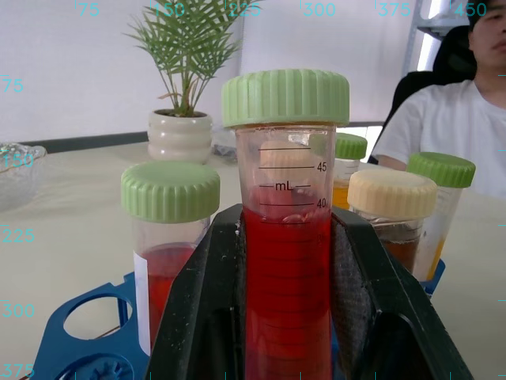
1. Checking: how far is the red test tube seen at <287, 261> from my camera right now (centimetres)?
Roughly 8.1 cm.
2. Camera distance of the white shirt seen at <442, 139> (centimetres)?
Roughly 82.5 cm.
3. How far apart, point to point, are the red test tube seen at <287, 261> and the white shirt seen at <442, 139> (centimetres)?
The distance is about 90.7 cm.
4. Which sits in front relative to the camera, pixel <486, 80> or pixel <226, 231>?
Pixel <226, 231> is closer to the camera.
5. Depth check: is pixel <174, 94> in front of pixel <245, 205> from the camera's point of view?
No
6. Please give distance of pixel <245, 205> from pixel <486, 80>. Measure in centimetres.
They're about 97.4 cm apart.
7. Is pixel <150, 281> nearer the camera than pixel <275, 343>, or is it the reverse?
Pixel <275, 343>, it seems.
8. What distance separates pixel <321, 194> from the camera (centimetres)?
8.0 cm from the camera.
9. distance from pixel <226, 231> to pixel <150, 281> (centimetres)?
approx 5.8 cm
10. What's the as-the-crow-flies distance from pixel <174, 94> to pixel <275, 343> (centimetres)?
My estimate is 46.0 cm.
